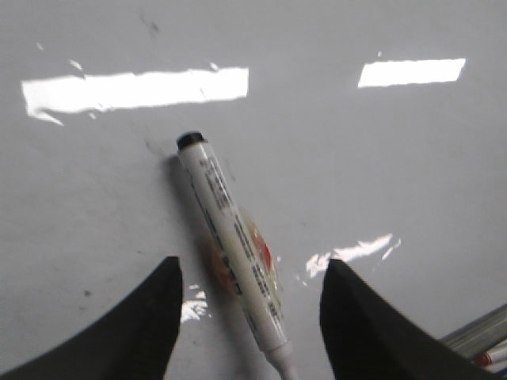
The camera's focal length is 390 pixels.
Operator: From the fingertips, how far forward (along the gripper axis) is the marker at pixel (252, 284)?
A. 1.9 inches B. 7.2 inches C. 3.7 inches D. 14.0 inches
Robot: A
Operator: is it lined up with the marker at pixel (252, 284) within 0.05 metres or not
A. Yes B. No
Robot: A
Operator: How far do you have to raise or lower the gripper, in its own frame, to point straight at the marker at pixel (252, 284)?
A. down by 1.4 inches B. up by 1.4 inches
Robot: A
